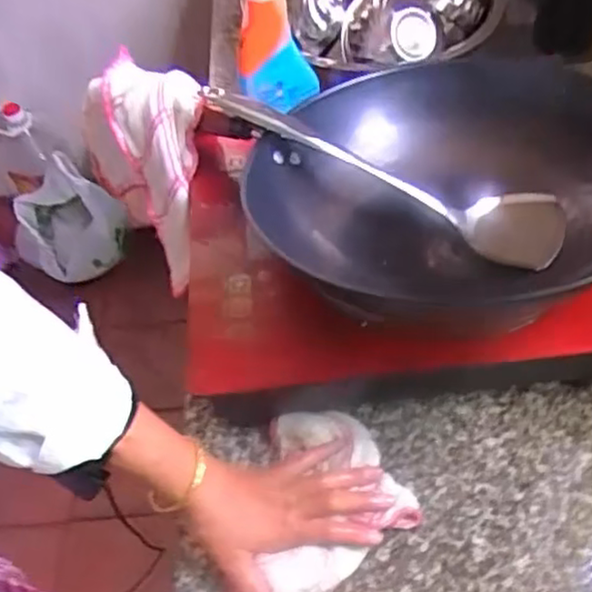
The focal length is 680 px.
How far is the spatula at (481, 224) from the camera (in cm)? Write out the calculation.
Opposite edges: (205, 103), (567, 218)
Physical span: about 35.5 cm
Apparent span = sqrt((567 - 205)^2 + (218 - 103)^2) = 380 px
Depth = focal length * physical span / apparent span = 680 * 35.5 / 380 = 63.5 cm
